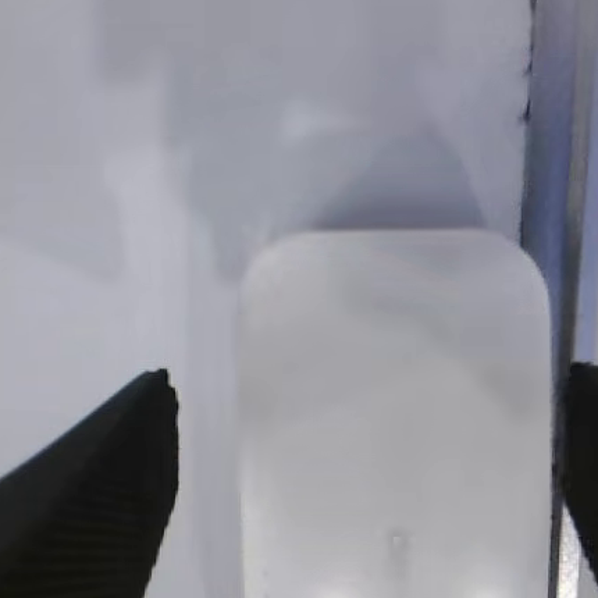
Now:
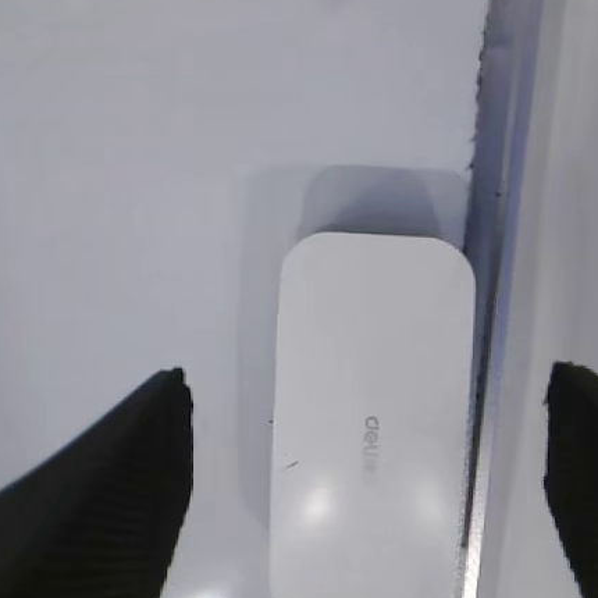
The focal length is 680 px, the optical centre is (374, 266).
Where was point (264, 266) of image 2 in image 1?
[227, 292]
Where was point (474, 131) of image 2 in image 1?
[529, 59]
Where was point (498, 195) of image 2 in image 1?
[568, 158]
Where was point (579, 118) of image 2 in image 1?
out of view
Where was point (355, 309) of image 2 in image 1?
[364, 350]
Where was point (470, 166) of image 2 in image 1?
[525, 116]
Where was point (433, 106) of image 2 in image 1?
[459, 30]
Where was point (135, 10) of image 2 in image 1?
out of view
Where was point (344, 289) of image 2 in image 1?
[344, 321]
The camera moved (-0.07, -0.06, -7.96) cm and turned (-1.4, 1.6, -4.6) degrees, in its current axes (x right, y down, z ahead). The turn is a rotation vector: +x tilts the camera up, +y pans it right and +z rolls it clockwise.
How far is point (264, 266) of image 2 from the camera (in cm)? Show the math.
Same point in image 1: (227, 292)
Lens distortion: small
Corrected for the turn = (227, 292) rotated by (1.4, -1.6, 4.6) degrees = (206, 263)
Disparity in x = 206 - 264 = -58 px
Pixels from centre = 206 - 374 = -168 px
Depth = (focal length * move right - pixels from centre * move ahead) / disparity = (680 * (-0.07) - (-168) * (-7.96)) / (-58) = (-47.6 - 1337.28) / (-58) = -1384.88 / (-58) = 23.9 cm
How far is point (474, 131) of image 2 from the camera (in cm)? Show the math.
Same point in image 1: (529, 59)
Lens distortion: small
Corrected for the turn = (529, 59) rotated by (1.4, -1.6, 4.6) degrees = (527, 54)
Disparity in y = 54 - 131 = -77 px
Pixels from centre = 54 - 266 = -212 px
Depth = (focal length * move down - pixels from centre * move ahead) / disparity = (680 * (-0.06) - (-212) * (-7.96)) / (-77) = (-40.8 - 1687.52) / (-77) = -1728.32 / (-77) = 22.4 cm
